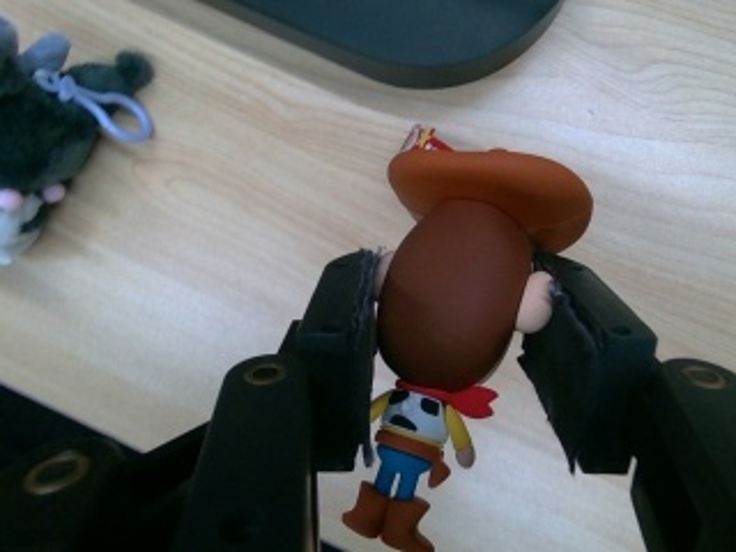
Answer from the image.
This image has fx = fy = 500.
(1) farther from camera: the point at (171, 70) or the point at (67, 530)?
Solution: the point at (171, 70)
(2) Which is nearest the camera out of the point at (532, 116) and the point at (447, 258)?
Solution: the point at (447, 258)
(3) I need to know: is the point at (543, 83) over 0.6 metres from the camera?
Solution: no
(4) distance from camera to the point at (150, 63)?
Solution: ~0.276 metres
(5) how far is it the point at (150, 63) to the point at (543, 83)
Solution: ~0.207 metres
